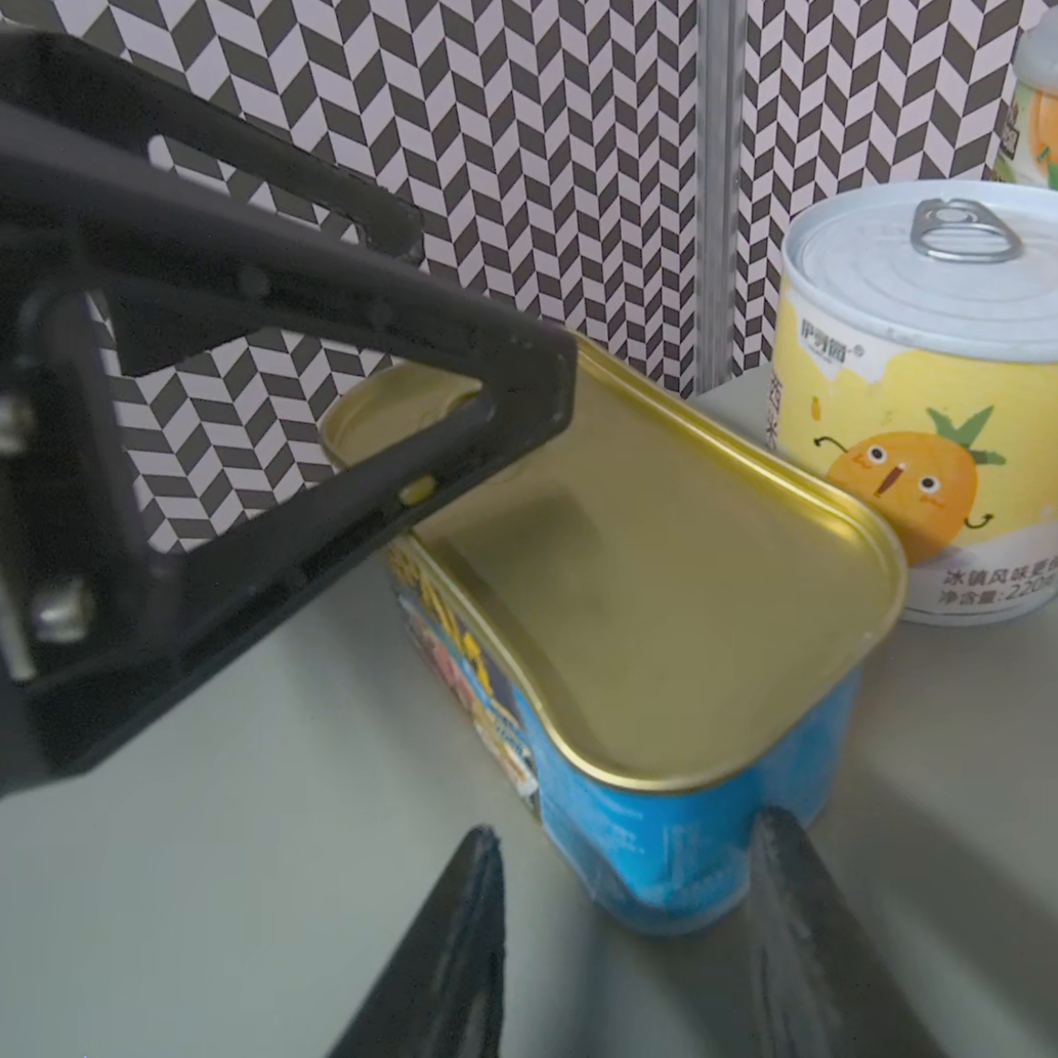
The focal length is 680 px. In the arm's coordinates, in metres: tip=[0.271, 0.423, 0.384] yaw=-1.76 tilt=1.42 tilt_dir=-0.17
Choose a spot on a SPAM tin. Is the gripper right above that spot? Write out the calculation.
SPAM tin: pixel (648, 599)
Going straight down, the gripper lands at: (606, 874)
Error right in the picture ~ 0.010 m
Error up in the picture ~ 0.029 m
Picture right, in the arm's axes = (cos(yaw), sin(yaw)) = (cos(-1.76), sin(-1.76)) = (-0.188, -0.982)
Picture up, in the arm's axes = (-sin(yaw), cos(yaw)) = (0.982, -0.188)
Move = error right * picture right + error up * picture up = 0.010 * (-0.188, -0.982) + 0.029 * (0.982, -0.188) = (0.027, -0.015) m
Goal = tip + move = (0.271, 0.423) + (0.027, -0.015) = (0.298, 0.408) m
Distance to move = sqrt(0.027**2 + (-0.015)**2) = 0.031 m
Lined up (within 0.02 m)? 0.031 >= 0.02, so no
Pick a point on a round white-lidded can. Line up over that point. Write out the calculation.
Round white-lidded can: pixel (982, 322)
Going straight down, the gripper lands at: (606, 874)
Error right in the picture ~ 0.072 m
Error up in the picture ~ 0.067 m
Picture right, in the arm's axes = (cos(yaw), sin(yaw)) = (cos(-1.76), sin(-1.76)) = (-0.188, -0.982)
Picture up, in the arm's axes = (-sin(yaw), cos(yaw)) = (0.982, -0.188)
Move = error right * picture right + error up * picture up = 0.072 * (-0.188, -0.982) + 0.067 * (0.982, -0.188) = (0.052, -0.083) m
Goal = tip + move = (0.271, 0.423) + (0.052, -0.083) = (0.323, 0.340) m
Distance to move = sqrt(0.052**2 + (-0.083)**2) = 0.098 m
Already lined up (within 0.02 m)? 0.098 >= 0.02, so no
